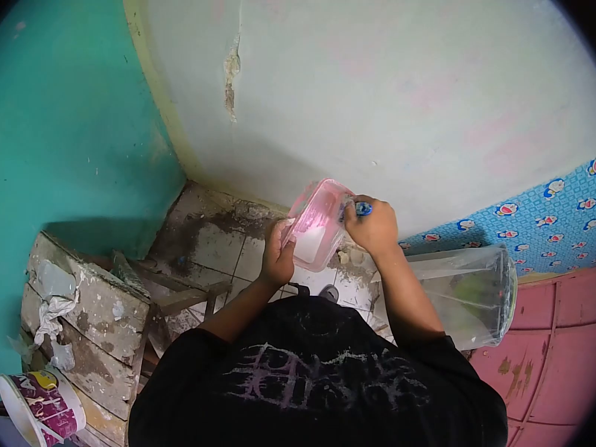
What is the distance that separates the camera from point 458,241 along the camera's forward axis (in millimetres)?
1034

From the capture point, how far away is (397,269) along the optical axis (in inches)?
13.51

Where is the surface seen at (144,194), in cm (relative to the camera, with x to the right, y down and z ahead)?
(-72.9, -14.6, 90.7)

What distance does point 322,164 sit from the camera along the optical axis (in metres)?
0.836

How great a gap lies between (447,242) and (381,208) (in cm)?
102.8

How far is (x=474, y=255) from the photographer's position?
2.508 ft

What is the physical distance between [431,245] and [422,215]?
344 millimetres

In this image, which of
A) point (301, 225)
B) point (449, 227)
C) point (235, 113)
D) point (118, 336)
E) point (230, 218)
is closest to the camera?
point (118, 336)

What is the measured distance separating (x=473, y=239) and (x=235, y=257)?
4.555 ft

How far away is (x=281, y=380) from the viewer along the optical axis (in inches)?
7.80

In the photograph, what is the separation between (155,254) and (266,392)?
1.330 meters

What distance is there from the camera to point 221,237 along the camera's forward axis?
1.342m

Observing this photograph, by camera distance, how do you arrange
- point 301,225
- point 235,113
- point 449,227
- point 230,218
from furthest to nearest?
point 230,218, point 449,227, point 235,113, point 301,225

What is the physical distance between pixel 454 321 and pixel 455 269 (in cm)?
24.3

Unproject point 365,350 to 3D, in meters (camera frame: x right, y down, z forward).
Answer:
(0.093, 0.169, 0.265)

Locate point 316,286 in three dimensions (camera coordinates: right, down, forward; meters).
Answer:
(0.121, 0.394, 1.406)

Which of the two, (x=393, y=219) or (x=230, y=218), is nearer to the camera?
(x=393, y=219)

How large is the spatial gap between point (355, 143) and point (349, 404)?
2.277ft

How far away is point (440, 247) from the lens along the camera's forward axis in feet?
3.838

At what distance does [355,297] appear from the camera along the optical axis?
1.427 metres

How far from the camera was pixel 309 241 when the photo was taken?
51.5 cm

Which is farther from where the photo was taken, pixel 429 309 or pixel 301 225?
pixel 301 225

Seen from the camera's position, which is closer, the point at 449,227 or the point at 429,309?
the point at 429,309
